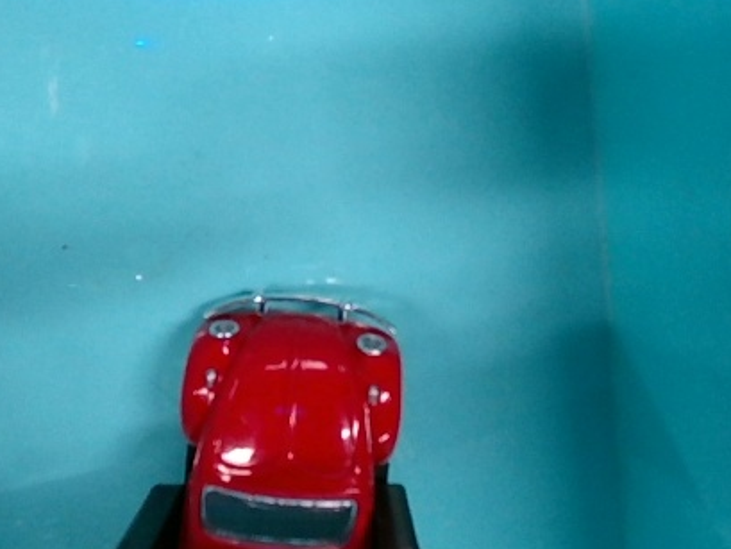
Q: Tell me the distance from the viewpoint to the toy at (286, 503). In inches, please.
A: Estimated at 5.0 in.
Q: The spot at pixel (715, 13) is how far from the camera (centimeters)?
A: Its depth is about 13.1 cm.
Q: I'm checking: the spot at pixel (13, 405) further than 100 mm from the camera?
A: Yep
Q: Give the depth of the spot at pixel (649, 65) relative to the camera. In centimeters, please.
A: About 15.1 cm from the camera.
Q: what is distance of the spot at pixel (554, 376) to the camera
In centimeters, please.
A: 19.8 cm.
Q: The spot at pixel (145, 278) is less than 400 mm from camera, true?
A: Yep
